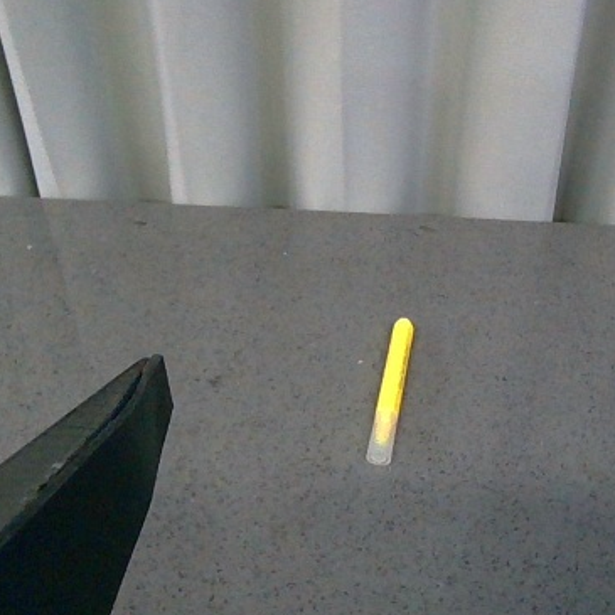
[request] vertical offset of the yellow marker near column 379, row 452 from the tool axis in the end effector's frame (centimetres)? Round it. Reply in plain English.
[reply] The up/down move of the end effector in its own frame that lines it up with the yellow marker near column 379, row 452 is 25 cm down.
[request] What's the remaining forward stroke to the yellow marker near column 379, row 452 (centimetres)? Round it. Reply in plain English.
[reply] Along the tool axis, the yellow marker near column 379, row 452 sits beyond the tool tip by 22 cm.
